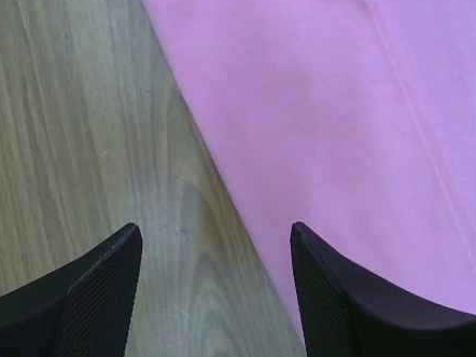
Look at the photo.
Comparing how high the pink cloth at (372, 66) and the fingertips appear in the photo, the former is higher.
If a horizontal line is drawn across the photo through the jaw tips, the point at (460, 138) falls above it.
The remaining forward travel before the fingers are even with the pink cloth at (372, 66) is 7.8 cm.
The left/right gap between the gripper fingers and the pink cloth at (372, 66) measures 7.0 cm right.
